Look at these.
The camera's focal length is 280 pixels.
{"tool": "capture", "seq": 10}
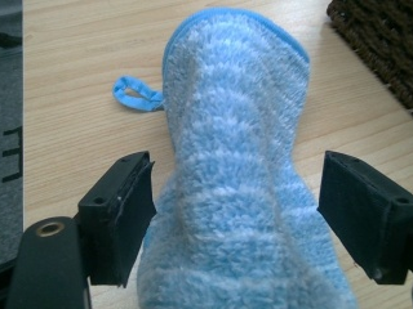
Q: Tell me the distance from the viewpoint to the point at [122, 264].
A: about 7.1 centimetres
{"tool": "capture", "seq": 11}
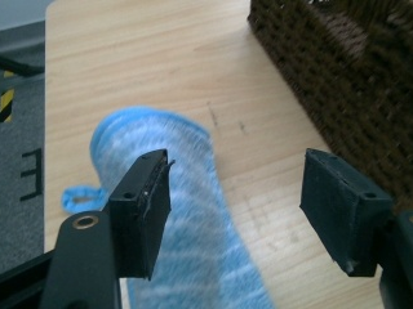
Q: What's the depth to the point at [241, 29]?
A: about 32.0 centimetres
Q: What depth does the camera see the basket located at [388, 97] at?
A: about 16.1 centimetres
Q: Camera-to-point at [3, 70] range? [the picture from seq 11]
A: about 116.4 centimetres
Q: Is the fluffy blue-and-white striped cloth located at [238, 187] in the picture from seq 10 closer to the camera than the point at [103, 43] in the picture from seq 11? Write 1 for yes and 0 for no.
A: 1
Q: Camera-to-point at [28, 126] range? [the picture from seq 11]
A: about 106.3 centimetres
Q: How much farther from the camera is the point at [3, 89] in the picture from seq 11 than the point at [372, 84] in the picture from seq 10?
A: 97.7 centimetres
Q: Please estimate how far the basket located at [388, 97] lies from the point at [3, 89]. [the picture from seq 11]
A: about 142.4 centimetres
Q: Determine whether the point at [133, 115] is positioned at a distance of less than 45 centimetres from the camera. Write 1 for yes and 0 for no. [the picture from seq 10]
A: 1
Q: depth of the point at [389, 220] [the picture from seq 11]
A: about 6.9 centimetres
